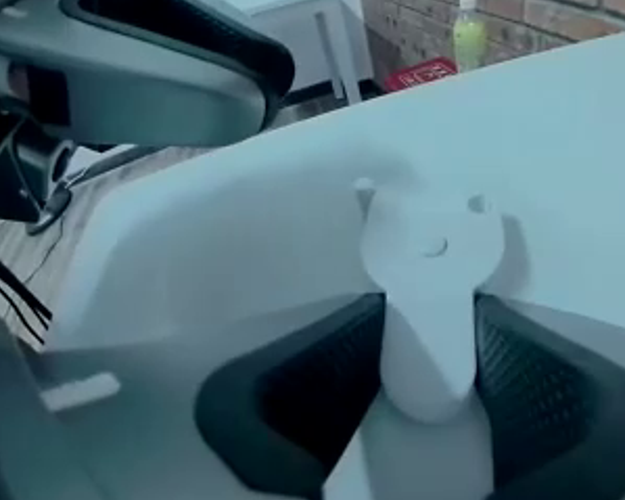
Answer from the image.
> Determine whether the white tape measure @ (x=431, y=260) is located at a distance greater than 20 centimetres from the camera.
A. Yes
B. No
B
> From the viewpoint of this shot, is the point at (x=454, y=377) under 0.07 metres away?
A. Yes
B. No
B
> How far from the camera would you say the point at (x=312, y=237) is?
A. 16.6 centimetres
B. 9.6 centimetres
A
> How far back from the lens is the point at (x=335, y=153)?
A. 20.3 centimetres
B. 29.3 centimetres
A
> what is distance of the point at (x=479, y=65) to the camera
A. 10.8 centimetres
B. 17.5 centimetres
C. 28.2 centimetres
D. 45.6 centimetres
D
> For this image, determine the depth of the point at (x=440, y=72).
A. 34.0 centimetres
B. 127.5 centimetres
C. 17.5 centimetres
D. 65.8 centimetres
D
